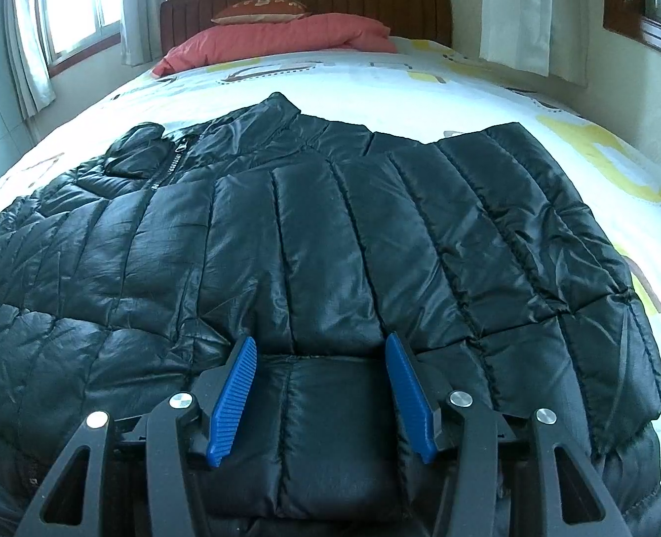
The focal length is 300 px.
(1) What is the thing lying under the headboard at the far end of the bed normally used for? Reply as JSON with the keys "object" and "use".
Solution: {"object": "pillow", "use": "resting the head while sleeping"}
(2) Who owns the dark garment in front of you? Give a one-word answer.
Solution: Unknown
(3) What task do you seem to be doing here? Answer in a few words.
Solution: Folding a jacket on a bed
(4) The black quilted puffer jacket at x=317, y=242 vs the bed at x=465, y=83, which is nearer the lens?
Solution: black quilted puffer jacket
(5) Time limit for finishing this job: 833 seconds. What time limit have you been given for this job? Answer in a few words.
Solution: 833 seconds
